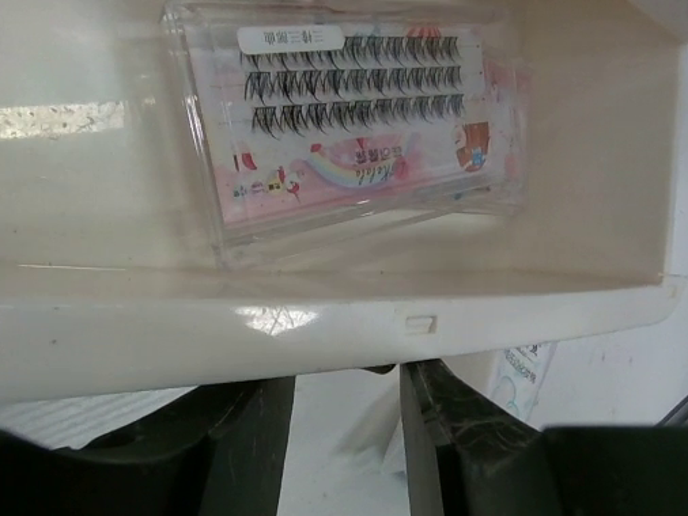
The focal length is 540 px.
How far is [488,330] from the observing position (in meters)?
0.134

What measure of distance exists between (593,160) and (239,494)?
0.193 m

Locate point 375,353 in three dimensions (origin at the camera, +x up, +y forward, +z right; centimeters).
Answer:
(-2.1, 11.4, 0.7)

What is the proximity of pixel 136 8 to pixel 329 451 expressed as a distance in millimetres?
222

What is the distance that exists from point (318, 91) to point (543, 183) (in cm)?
11.1

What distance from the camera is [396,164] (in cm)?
18.7

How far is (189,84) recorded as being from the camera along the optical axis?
151mm

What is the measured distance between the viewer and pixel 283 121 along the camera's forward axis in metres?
0.163

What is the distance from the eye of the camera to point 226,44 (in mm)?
156

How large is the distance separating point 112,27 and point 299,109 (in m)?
0.054

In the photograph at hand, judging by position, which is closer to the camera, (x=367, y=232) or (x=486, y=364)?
(x=367, y=232)

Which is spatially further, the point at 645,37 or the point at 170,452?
the point at 645,37

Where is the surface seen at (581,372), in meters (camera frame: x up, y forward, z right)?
(-0.095, 0.429, 0.197)

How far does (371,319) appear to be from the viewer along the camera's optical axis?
0.372 feet

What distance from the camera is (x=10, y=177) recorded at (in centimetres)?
13.5

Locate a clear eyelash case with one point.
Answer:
[350, 117]

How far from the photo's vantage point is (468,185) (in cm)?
20.8
